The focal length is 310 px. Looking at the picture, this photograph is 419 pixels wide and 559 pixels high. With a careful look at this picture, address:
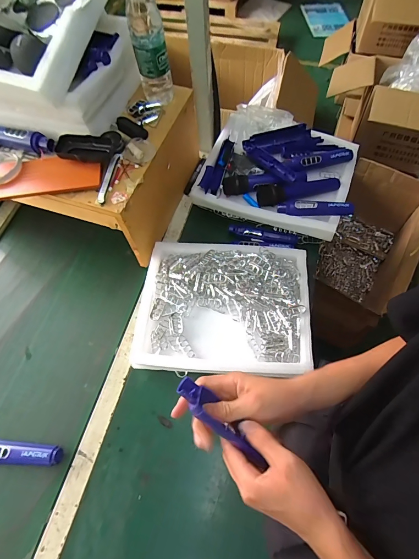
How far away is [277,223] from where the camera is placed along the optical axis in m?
0.721

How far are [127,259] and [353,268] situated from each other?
2.843ft

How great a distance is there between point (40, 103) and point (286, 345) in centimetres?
61.5

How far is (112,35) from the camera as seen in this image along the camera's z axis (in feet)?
2.239

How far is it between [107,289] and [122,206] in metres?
0.233

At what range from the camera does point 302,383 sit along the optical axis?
1.209ft

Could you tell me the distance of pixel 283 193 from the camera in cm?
70.3

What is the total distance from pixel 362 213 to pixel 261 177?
0.671 metres

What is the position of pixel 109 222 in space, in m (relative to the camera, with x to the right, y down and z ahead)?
(-0.194, -0.111, 0.631)

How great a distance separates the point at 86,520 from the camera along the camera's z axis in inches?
21.16

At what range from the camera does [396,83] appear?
120.0cm

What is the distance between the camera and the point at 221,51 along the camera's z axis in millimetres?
1265

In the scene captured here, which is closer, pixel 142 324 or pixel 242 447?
pixel 242 447

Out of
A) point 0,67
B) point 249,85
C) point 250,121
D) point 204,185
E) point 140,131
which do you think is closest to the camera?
point 0,67

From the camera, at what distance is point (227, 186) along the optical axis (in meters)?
0.747

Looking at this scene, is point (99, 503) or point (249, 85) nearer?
point (99, 503)

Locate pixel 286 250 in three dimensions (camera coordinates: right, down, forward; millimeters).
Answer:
(178, -65, 707)

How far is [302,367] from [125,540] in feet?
1.349

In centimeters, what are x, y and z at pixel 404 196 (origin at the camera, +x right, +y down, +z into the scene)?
(69.5, -29.4, 106.3)

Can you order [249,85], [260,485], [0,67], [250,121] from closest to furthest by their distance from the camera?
[260,485] < [0,67] < [250,121] < [249,85]

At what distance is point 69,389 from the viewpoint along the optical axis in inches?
25.50

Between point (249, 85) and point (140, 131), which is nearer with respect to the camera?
point (140, 131)

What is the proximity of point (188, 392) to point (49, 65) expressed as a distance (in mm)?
547
